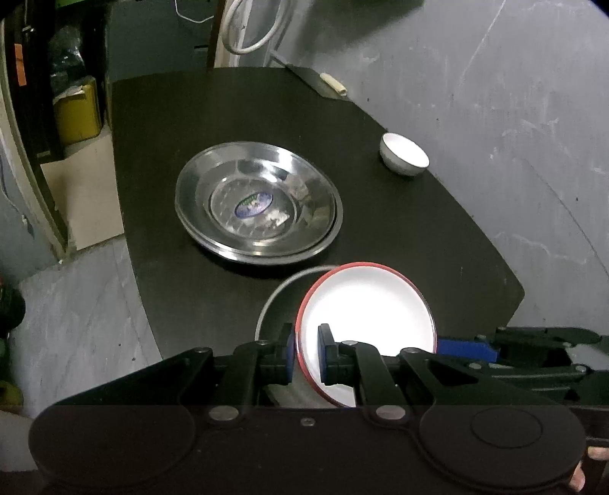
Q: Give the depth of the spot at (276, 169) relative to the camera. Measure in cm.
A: 31.0 cm
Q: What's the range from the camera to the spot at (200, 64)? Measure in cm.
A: 95.1 cm
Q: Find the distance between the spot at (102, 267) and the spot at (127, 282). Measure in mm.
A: 140 mm
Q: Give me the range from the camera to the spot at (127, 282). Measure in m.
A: 0.930 m
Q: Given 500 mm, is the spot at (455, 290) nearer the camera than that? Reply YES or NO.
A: YES
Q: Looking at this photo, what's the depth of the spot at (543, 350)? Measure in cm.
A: 12.9 cm
